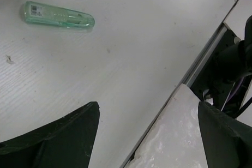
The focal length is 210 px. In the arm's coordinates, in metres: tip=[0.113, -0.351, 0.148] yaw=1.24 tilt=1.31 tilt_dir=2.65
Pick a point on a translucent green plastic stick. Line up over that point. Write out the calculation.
Translucent green plastic stick: at (58, 16)
Going straight down, the gripper lands at: (92, 132)
Error right in the picture ≈ -0.063 m
Error up in the picture ≈ 0.137 m
Picture right, in the arm's axes = (cos(yaw), sin(yaw)) = (cos(1.24), sin(1.24)) = (0.325, 0.946)
Picture up, in the arm's axes = (-sin(yaw), cos(yaw)) = (-0.946, 0.325)
Move = error right × picture right + error up × picture up = -0.063 × (0.325, 0.946) + 0.137 × (-0.946, 0.325) = (-0.150, -0.015) m
Goal = tip + move = (0.113, -0.351) + (-0.150, -0.015) = (-0.037, -0.366) m
Length of the move = √((-0.150)² + (-0.015)²) = 0.151 m
Lined up already (within 0.02 m)? 0.151 ≥ 0.02, so no
